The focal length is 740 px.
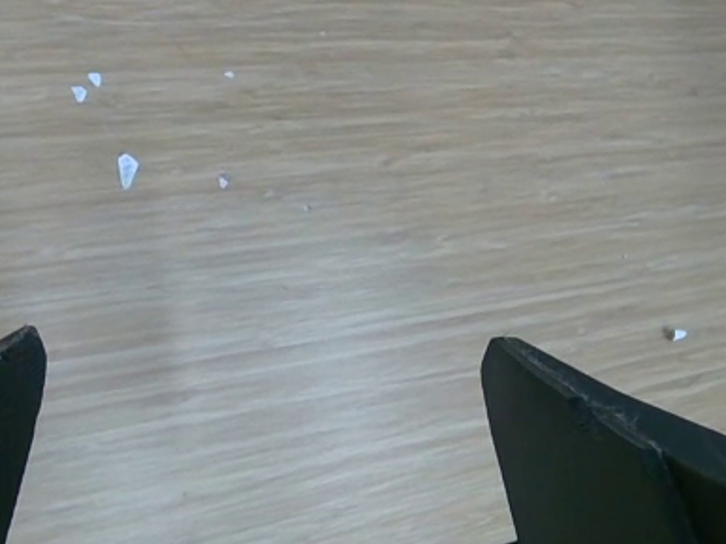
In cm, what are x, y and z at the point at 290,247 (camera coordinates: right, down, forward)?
(-3.7, -1.2, 37.0)

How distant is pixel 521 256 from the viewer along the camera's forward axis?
16.98 inches

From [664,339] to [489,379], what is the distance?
36.1 cm

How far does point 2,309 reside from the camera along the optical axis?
31.0cm

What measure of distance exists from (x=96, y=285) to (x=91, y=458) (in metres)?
0.078

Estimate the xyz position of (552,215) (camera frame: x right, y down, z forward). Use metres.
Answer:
(0.109, -0.033, 0.442)

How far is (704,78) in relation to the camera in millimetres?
500

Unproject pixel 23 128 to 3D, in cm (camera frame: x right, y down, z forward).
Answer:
(-15.3, -6.4, 31.7)

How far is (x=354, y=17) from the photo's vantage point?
0.392 metres

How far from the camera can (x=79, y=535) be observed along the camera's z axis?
321 mm

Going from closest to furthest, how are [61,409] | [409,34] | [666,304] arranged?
[61,409]
[409,34]
[666,304]

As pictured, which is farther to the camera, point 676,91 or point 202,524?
point 676,91

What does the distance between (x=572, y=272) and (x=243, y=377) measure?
0.208 m

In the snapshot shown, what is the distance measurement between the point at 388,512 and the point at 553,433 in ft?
0.945

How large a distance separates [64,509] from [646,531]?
0.291 meters

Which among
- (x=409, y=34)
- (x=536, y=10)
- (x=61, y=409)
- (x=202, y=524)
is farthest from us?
(x=536, y=10)

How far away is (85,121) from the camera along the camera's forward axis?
329 mm

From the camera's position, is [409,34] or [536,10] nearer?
[409,34]

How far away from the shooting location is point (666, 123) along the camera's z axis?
484mm

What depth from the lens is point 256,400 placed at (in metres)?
0.359

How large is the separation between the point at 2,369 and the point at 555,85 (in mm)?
392

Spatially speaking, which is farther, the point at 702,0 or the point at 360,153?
the point at 702,0

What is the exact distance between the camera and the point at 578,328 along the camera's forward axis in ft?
1.463
